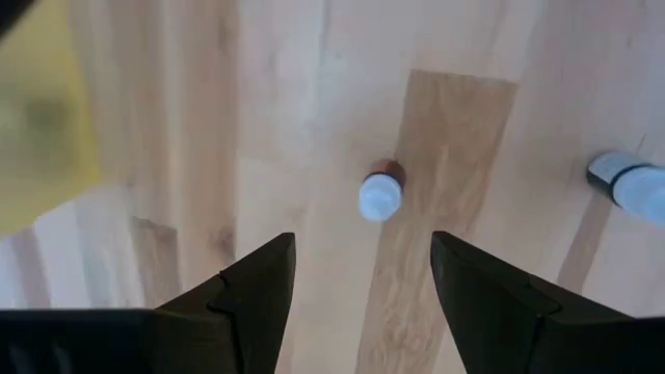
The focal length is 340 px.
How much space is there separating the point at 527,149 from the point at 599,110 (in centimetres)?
3.0

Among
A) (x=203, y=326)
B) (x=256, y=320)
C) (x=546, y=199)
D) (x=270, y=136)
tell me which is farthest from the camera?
(x=270, y=136)

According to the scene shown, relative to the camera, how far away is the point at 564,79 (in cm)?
13.9

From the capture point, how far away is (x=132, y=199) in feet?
0.732

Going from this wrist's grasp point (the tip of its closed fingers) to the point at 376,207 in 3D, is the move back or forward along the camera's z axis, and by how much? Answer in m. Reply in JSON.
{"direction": "forward", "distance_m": 0.025}

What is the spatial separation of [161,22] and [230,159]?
0.080 meters

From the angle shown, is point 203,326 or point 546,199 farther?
point 546,199

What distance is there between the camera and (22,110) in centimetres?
16.8

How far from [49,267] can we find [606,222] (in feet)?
1.245

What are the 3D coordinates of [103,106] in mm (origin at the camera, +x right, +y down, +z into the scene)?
(-142, -51, 204)

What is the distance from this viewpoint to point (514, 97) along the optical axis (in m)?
0.146

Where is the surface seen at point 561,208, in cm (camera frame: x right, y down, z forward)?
(10.6, 0.8, 15.6)

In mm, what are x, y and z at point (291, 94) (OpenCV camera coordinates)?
(-22, -49, 172)

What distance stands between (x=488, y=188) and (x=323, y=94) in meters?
0.093

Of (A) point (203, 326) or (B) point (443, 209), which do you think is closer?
(A) point (203, 326)

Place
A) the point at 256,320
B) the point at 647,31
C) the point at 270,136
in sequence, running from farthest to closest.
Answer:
1. the point at 270,136
2. the point at 647,31
3. the point at 256,320

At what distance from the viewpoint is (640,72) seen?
0.132 meters

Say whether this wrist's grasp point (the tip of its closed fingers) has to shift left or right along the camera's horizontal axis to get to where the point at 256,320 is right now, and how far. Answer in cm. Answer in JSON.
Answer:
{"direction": "left", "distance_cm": 2.7}

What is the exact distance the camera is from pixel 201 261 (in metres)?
0.225

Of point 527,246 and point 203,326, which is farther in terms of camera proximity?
point 527,246

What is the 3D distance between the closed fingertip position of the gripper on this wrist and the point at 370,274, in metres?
0.091

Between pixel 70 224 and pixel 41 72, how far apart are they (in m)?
0.121

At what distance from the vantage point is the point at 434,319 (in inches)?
7.62

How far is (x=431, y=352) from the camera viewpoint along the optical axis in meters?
0.201

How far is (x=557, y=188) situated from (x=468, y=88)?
6.2 centimetres

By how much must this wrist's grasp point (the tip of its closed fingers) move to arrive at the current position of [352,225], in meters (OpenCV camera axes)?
(0.000, 0.001, 0.078)

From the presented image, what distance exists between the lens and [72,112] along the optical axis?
19.4cm
